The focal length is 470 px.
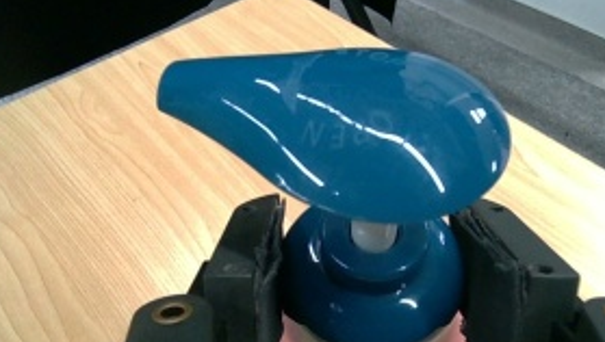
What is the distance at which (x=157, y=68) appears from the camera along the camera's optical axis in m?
0.48

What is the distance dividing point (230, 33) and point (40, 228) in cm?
27.2

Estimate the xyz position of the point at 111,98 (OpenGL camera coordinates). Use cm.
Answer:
(-17.4, 6.6, -44.6)

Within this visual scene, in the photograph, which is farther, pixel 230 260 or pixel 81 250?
pixel 81 250

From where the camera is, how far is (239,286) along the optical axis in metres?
0.07

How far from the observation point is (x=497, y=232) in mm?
83

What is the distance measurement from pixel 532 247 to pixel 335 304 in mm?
34

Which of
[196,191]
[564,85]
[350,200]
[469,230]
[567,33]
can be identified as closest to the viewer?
[350,200]

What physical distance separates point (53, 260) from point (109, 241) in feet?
0.13

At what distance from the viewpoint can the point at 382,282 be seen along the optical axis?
0.07 m

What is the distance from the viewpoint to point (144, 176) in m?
0.38

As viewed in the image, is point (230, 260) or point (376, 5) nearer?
point (230, 260)

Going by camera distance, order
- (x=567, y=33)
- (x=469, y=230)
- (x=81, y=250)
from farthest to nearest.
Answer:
1. (x=567, y=33)
2. (x=81, y=250)
3. (x=469, y=230)

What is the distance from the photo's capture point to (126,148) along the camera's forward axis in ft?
1.32

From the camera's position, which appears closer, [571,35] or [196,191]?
[196,191]

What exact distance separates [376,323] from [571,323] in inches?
1.17

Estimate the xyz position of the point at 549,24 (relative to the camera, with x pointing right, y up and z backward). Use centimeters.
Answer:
(79.2, 46.8, -150.0)

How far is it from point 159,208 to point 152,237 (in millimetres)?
25

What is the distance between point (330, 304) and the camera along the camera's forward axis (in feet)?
0.25

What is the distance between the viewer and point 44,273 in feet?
1.06

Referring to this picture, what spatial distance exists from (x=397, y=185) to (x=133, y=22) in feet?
4.99

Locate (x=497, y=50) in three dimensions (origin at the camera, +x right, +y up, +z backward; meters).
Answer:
(0.623, 0.383, -1.500)

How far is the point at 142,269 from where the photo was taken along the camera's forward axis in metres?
0.32
